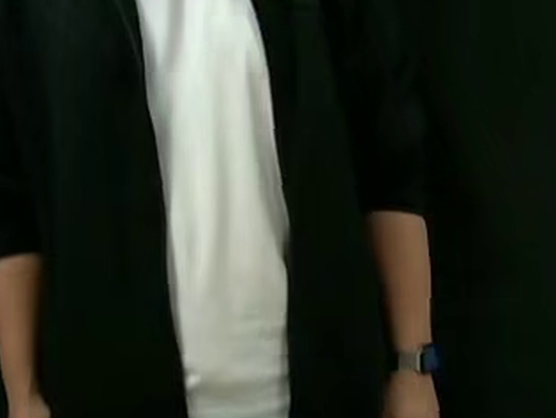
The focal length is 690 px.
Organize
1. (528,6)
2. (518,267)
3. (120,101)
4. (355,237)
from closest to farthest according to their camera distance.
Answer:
1. (120,101)
2. (355,237)
3. (528,6)
4. (518,267)

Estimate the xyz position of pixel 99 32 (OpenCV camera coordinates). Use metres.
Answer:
(-0.163, -0.160, 0.652)

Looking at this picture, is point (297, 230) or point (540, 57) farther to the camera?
point (540, 57)

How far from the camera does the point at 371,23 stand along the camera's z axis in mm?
718

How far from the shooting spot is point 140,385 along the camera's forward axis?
2.320 feet

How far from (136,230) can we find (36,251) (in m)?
0.145

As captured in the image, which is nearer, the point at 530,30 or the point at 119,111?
the point at 119,111

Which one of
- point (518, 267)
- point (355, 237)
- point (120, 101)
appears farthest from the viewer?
point (518, 267)

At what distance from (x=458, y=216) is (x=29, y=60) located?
54.5 cm

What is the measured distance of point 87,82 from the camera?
0.658 metres

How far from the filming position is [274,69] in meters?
0.673

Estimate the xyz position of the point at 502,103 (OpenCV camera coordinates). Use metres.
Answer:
(0.287, -0.135, 0.880)

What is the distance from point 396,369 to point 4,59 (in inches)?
20.07

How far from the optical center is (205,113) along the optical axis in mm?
669

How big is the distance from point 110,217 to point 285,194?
0.172 metres

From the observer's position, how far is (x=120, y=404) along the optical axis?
0.712m

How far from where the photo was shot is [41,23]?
2.175 feet

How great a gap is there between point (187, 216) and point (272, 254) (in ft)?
0.305

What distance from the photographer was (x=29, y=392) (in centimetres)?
73.1

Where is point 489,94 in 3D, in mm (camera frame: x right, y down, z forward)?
(270, -145, 876)

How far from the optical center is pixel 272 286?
27.60 inches

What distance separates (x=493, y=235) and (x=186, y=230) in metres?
0.441
